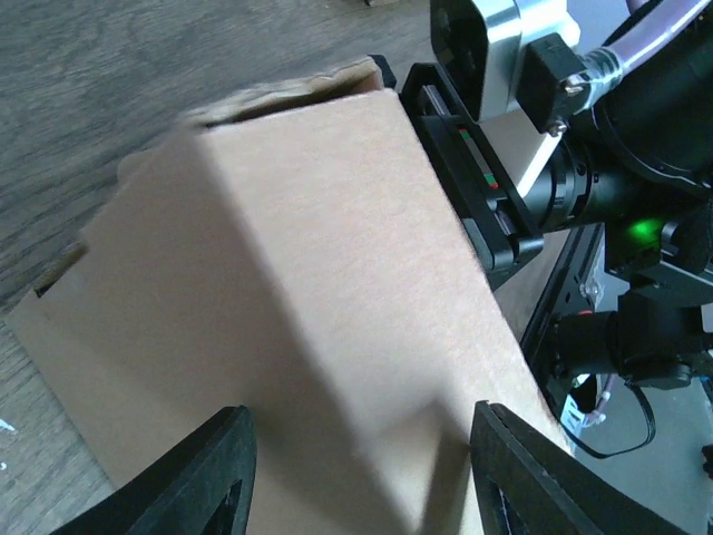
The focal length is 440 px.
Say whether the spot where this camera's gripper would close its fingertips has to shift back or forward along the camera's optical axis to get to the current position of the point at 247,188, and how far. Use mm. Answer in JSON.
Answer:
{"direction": "back", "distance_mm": 19}

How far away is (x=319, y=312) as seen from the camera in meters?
0.08

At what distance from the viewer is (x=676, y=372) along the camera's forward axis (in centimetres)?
35.4

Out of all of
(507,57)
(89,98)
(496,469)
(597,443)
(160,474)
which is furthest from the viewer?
(597,443)

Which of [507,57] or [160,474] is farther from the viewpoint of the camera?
[507,57]

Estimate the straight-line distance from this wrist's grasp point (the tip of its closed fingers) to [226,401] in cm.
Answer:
3.3

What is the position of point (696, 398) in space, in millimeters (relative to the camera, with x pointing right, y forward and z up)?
(574, 737, -217)

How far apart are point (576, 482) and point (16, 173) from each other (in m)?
0.26

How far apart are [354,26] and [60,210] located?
28.3 centimetres

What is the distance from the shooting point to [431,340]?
9.3cm

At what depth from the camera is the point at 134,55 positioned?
0.829ft

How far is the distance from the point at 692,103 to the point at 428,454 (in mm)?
163

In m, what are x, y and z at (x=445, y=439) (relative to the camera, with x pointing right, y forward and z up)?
(0.017, 0.089, -0.034)

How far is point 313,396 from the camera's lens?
0.08 m

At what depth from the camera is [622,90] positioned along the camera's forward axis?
0.583ft

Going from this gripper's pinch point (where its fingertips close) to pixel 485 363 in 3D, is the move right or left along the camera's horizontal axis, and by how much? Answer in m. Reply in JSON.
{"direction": "right", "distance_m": 0.028}

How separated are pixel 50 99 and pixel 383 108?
0.21m

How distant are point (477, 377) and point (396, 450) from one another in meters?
0.03

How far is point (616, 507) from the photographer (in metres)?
0.05

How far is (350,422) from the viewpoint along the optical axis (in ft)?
0.26

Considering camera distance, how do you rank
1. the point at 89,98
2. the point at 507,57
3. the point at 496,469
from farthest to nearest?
1. the point at 89,98
2. the point at 507,57
3. the point at 496,469

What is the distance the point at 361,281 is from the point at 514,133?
0.11 meters

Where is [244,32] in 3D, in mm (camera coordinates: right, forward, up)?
(-82, 303, 167)

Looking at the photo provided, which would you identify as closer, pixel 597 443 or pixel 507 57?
pixel 507 57

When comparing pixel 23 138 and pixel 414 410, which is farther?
pixel 23 138

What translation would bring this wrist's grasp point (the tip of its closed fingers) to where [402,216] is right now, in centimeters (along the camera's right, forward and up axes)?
(0.9, 0.2, 4.7)

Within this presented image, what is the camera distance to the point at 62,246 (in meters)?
0.21
